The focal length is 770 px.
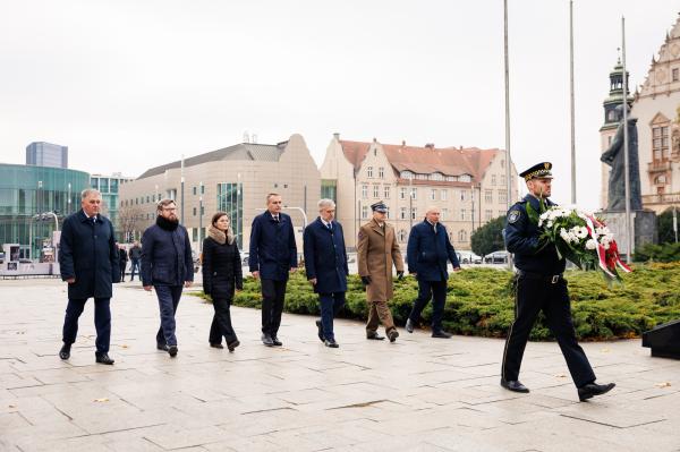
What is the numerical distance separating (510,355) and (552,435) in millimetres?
1703

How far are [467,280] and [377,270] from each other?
22.7 feet

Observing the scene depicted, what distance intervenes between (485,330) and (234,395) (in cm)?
539

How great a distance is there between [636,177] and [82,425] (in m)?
27.7

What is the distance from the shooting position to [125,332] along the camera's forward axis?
1205cm

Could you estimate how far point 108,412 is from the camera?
19.6 ft

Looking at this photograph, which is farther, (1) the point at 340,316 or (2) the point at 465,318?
(1) the point at 340,316

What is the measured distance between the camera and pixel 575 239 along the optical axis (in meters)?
6.39

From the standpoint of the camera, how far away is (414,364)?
8.55 metres

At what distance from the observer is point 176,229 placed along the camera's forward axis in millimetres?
9648

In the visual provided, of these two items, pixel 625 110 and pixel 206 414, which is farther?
pixel 625 110

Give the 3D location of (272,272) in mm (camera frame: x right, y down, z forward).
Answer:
(-898, 619, 10195)

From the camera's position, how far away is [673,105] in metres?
67.4

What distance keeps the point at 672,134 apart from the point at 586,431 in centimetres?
6796

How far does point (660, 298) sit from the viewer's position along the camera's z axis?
42.5 feet

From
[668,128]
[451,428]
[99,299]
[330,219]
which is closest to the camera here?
[451,428]

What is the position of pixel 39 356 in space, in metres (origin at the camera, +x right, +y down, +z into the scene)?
(-3.63, 1.57, 9.24)

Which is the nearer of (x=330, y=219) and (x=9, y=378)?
(x=9, y=378)

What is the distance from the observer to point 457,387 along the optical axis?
7.09 meters

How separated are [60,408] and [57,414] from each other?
0.22 metres

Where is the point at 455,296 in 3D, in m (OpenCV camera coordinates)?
(1.93, 1.18, 12.86)

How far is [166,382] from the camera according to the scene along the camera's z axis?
7.42m

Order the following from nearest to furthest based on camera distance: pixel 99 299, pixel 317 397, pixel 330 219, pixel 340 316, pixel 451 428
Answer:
pixel 451 428
pixel 317 397
pixel 99 299
pixel 330 219
pixel 340 316
